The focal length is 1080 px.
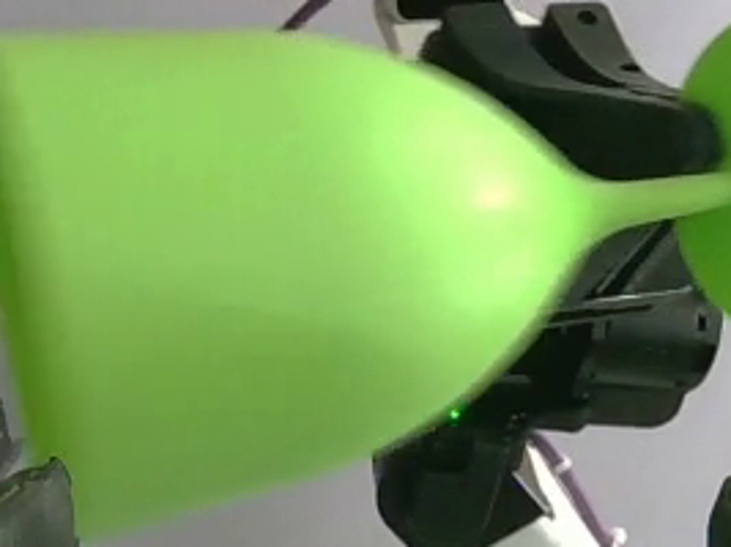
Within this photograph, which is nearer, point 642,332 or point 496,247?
point 496,247

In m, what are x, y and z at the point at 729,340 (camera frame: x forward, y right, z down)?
(0.792, 0.272, 0.050)

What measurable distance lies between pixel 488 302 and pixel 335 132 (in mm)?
35

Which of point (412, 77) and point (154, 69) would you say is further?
point (412, 77)

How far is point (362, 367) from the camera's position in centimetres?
15.5

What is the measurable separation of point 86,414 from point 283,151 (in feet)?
0.147

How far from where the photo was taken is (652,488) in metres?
0.826

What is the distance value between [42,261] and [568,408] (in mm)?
317

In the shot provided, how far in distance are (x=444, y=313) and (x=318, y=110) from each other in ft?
0.115

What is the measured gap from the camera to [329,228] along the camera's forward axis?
0.151 metres

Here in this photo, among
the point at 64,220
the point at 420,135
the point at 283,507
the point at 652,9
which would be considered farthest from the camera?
the point at 283,507

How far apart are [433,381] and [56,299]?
0.059 metres

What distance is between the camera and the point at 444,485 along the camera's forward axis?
0.428 m

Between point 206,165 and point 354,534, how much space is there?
2.349 feet

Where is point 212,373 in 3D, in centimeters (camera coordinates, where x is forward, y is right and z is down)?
(14.5, -2.1, 1.4)

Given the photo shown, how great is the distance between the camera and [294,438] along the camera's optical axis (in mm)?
156

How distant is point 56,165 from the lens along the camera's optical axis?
5.44 inches

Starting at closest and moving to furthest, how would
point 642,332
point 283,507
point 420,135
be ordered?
1. point 420,135
2. point 642,332
3. point 283,507

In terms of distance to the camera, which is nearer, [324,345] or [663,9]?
[324,345]

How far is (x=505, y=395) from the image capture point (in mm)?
423

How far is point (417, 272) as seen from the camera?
158mm

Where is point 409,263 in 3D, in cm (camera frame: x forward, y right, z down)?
(15.7, 0.6, -0.1)

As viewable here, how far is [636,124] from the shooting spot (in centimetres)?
26.2
